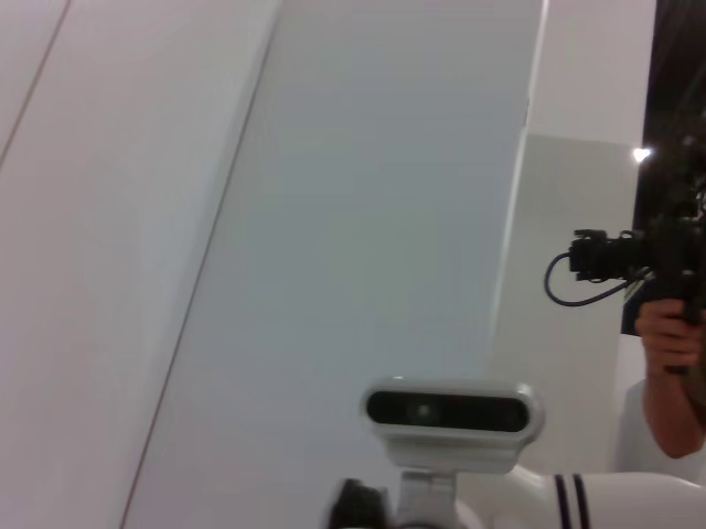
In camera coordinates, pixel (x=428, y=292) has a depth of 0.834 meters.
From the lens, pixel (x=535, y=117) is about 2.063 meters away.
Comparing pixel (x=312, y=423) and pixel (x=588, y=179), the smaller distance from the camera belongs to pixel (x=312, y=423).
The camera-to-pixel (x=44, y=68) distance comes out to 0.574 meters.
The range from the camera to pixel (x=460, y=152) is 0.899 meters.
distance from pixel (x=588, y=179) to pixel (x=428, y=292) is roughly 1.325 meters
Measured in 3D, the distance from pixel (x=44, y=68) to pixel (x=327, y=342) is 0.433 meters.
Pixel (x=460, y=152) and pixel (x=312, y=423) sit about 0.403 meters from each other.
